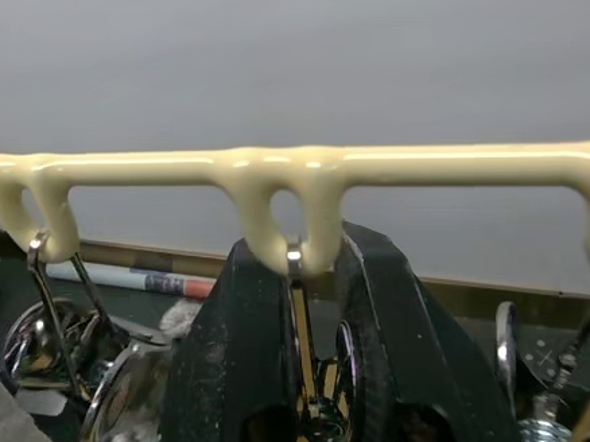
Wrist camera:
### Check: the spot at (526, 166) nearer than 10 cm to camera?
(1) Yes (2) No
1

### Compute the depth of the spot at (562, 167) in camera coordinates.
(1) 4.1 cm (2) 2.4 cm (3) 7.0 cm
3

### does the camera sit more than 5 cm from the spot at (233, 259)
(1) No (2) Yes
2

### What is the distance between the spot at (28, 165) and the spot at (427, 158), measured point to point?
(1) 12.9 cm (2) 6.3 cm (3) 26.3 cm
2

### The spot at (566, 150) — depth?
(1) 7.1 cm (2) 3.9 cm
1

